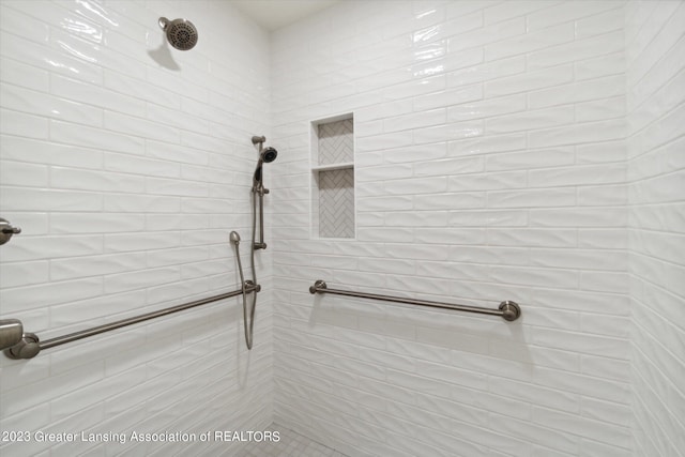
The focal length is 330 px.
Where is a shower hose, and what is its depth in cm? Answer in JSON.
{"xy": [244, 285], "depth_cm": 152.2}
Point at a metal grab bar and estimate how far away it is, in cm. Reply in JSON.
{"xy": [502, 311], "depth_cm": 118.7}
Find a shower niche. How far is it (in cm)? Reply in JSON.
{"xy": [333, 178], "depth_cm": 164.3}
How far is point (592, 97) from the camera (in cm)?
110.6
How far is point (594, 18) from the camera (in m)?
1.098
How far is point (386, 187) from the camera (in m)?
1.420
